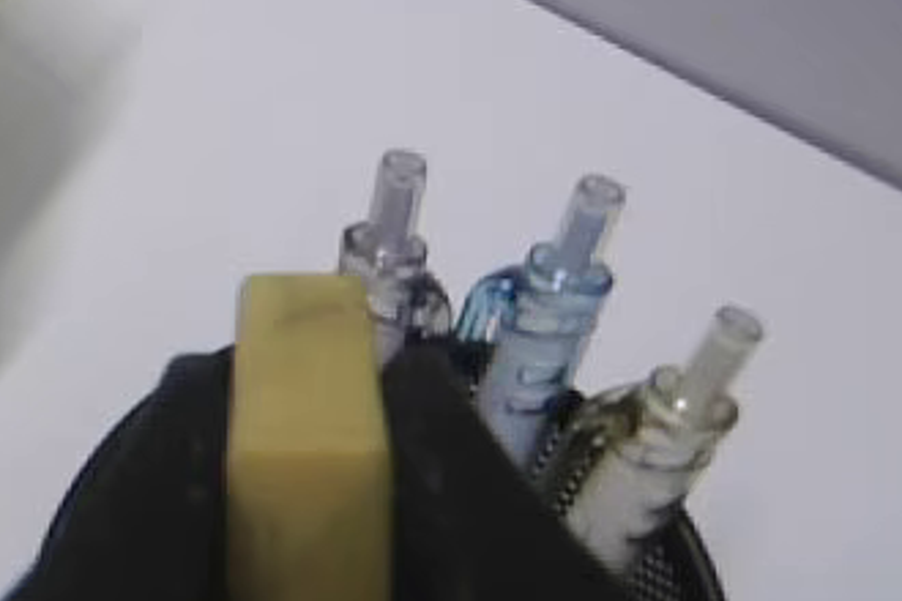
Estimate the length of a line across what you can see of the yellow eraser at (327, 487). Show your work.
Physical span ≈ 1.2 cm
Opposite edges: (228, 490), (389, 486)
Span in the image = sqrt((389 - 228)^2 + (490 - 486)^2) = 161 px
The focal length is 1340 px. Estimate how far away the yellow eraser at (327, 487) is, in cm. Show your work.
Distance from the camera = focal length * physical span / span in the image = 1340 * 1.2 / 161 = 10.0 cm
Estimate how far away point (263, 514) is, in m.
0.097
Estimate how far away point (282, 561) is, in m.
0.098
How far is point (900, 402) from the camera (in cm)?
27.7
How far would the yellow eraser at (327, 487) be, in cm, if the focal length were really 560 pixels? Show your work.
Distance from the camera = focal length * physical span / span in the image = 560 * 1.2 / 161 = 4.2 cm
